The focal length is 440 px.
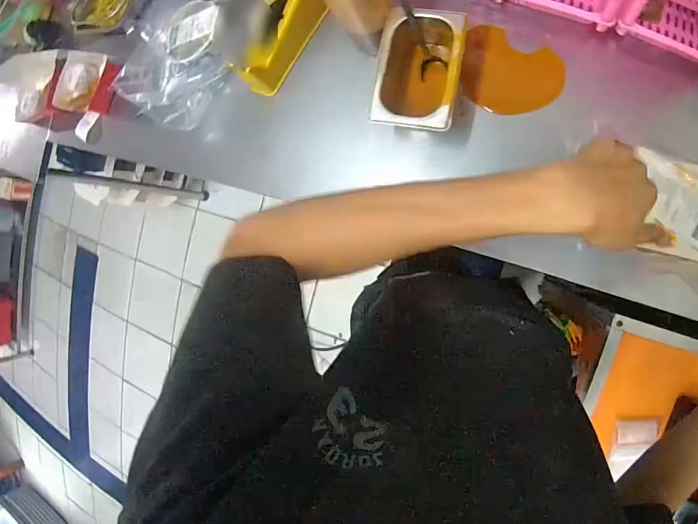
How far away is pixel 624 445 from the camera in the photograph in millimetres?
527

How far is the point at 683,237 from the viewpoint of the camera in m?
0.364

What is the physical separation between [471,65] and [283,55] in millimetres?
298

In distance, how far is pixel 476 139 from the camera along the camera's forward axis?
61.5 centimetres

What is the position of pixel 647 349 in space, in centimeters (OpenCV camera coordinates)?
(43.7, 13.1, 52.9)

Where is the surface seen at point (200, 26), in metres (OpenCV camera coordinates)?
(-0.273, -0.404, 0.652)

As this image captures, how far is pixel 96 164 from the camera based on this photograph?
4.045 feet

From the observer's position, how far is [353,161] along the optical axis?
2.237 feet

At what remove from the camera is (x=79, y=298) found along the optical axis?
77.34 inches

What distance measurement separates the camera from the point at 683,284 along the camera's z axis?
1.600ft

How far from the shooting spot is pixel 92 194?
4.165 feet

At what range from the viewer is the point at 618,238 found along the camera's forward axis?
27.9cm

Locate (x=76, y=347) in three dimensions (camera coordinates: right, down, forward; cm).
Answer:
(-149.1, 43.6, 199.5)
